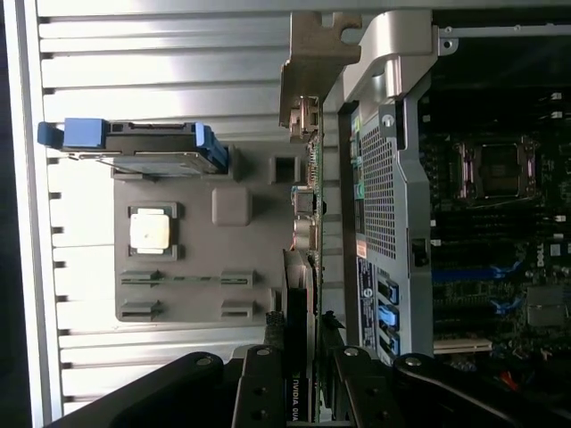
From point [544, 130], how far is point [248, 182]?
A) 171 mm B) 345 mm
B
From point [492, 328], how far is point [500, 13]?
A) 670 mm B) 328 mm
B
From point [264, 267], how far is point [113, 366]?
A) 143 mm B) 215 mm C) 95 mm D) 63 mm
B
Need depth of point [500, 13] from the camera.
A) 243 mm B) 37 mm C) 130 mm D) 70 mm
A
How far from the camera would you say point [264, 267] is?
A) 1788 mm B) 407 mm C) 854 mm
B
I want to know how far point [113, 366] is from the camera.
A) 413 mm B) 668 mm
A
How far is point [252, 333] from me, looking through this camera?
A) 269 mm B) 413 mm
B
